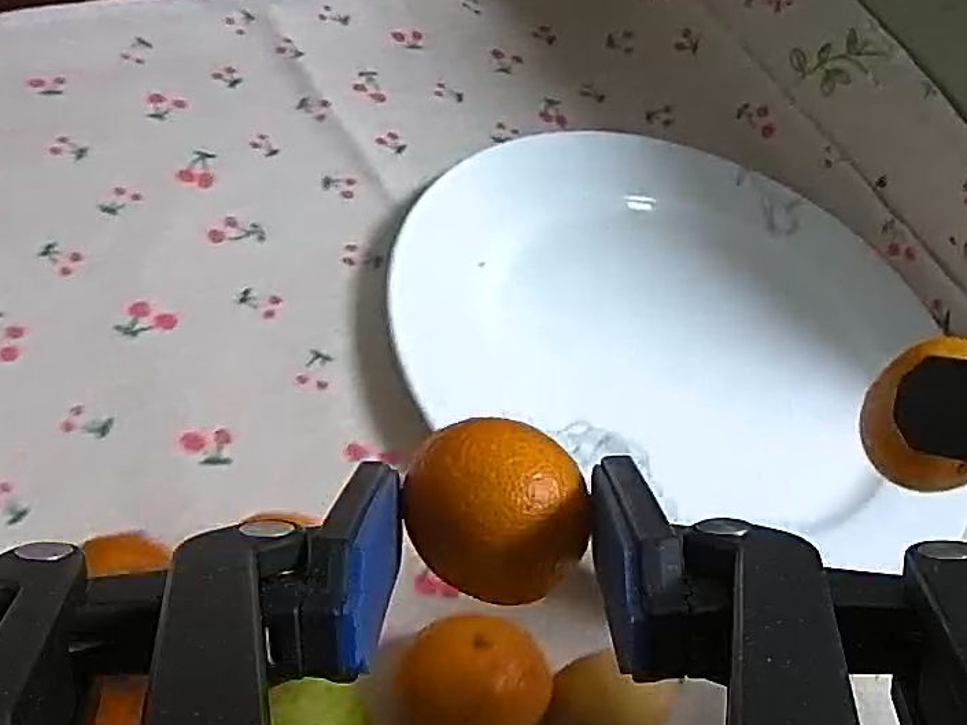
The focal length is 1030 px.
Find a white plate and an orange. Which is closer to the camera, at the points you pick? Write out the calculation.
White plate: at (627, 295), depth ≈ 34.0 cm
Orange: at (498, 512), depth ≈ 13.6 cm
Compare the depths: 13.6 < 34.0
Answer: orange
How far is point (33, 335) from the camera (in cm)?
25.9
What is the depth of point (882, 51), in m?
0.37
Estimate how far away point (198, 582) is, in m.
0.09
